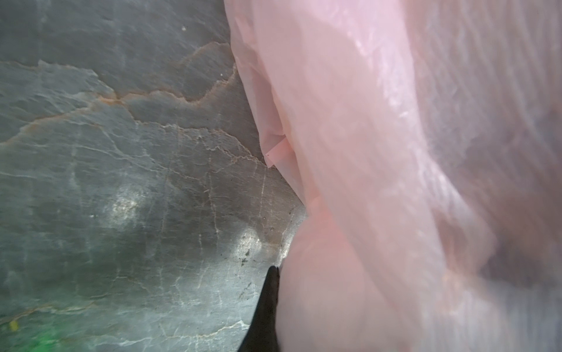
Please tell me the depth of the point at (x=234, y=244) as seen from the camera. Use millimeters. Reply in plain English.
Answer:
The point at (x=234, y=244) appears at a camera distance of 122 mm.
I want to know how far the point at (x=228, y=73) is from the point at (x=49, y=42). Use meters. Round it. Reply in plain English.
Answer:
The point at (x=49, y=42) lies at a distance from the point at (x=228, y=73) of about 0.07 m.
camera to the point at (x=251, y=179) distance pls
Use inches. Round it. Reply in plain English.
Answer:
The point at (x=251, y=179) has a depth from the camera of 5 in.
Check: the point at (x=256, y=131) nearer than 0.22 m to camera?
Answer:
Yes
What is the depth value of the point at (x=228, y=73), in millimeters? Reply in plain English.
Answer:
Looking through the camera, the point at (x=228, y=73) is about 108 mm away.
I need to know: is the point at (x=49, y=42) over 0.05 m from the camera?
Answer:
Yes
